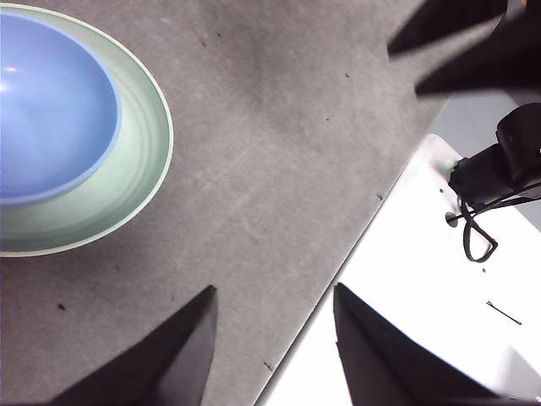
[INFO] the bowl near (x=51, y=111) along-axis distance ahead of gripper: 19 cm.
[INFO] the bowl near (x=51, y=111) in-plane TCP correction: Left: 17 cm, up: 3 cm.
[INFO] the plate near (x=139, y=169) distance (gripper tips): 22 cm.
